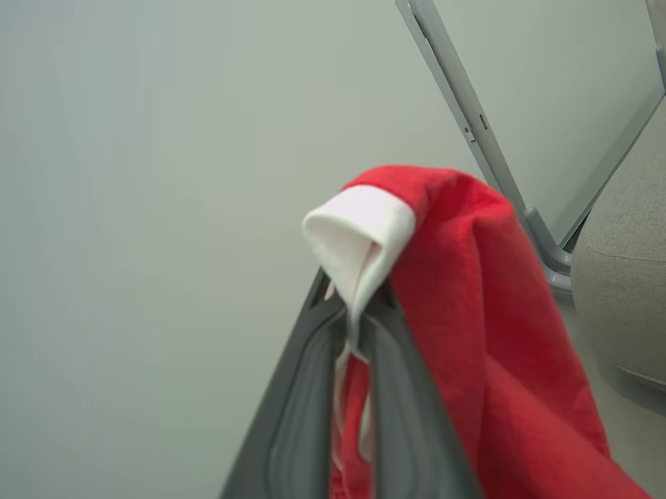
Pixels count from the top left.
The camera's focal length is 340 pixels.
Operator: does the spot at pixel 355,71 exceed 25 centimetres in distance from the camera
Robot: yes
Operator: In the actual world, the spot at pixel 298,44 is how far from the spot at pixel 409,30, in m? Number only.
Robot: 0.240
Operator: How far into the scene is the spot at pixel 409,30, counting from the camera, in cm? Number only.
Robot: 60.4
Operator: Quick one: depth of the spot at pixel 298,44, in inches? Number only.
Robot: 19.9
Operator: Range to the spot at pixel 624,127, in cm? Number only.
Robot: 98.8
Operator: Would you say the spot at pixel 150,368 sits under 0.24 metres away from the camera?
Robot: no
